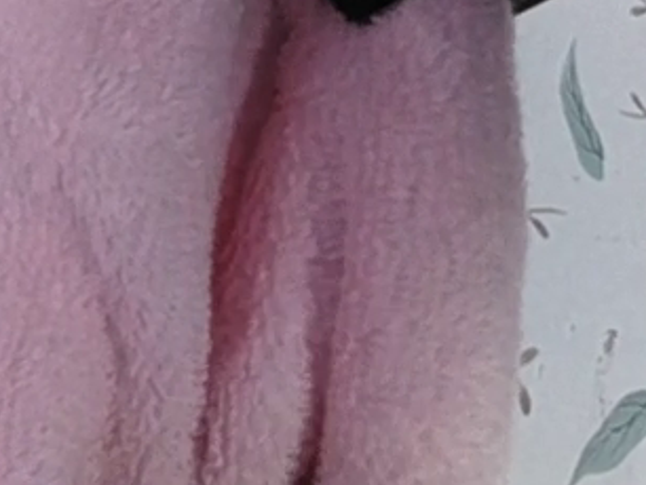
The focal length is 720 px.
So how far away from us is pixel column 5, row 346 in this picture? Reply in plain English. The estimated depth of pixel column 5, row 346 from the camera is 8.5 cm.
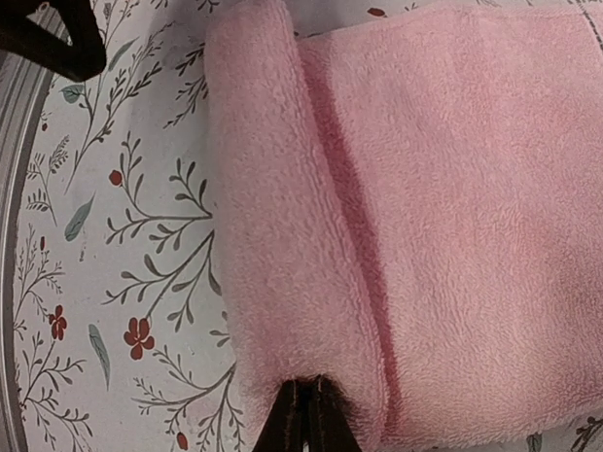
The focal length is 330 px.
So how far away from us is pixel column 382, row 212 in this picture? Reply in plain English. The estimated depth of pixel column 382, row 212 from the camera is 9.8 cm.
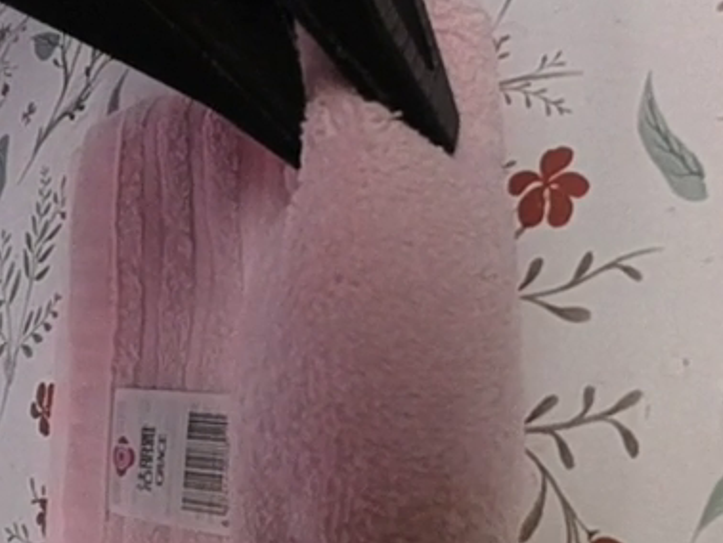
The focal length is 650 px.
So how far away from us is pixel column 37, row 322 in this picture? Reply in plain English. The estimated depth of pixel column 37, row 322 from the camera is 20.9 cm.
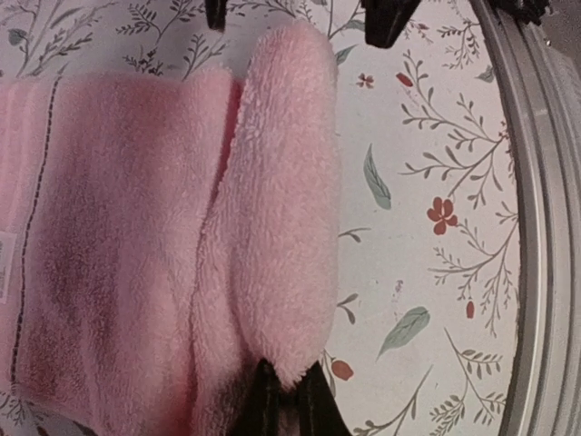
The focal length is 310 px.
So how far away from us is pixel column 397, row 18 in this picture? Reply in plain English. The estimated depth of pixel column 397, row 18 from the camera is 8.0 cm.
